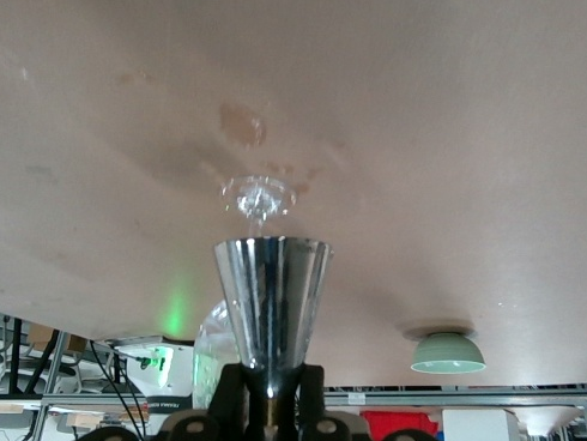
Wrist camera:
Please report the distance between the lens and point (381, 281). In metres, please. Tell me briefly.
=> Along the camera's viewing axis, point (381, 281) is 0.607 metres out.
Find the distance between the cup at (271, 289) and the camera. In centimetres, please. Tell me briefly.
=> The range from the camera to the cup at (271, 289) is 14.6 centimetres.
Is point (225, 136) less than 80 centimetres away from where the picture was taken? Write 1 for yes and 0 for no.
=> 1
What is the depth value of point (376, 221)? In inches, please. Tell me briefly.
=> The range from the camera to point (376, 221) is 17.9 inches.
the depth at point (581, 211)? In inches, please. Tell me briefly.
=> The camera is separated from point (581, 211) by 16.6 inches.
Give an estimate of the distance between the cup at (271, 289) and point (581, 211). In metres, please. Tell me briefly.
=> Taking depth into account, the cup at (271, 289) and point (581, 211) are 0.388 metres apart.
